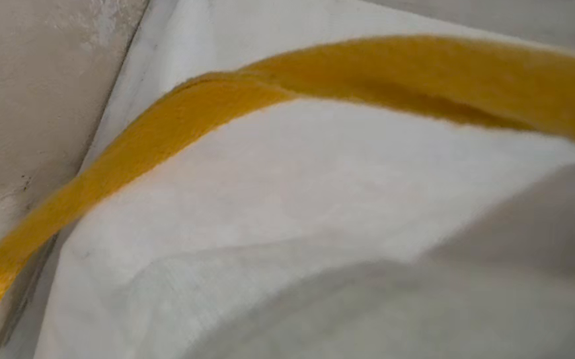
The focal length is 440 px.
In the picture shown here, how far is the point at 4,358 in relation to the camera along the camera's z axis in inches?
6.95

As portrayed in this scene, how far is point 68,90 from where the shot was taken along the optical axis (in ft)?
0.608

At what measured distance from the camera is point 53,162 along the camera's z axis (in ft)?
0.608

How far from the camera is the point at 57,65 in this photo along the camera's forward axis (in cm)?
17.8

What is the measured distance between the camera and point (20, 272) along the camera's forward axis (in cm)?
17.1

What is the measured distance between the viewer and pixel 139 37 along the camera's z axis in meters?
0.211

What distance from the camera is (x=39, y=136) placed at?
0.177 m
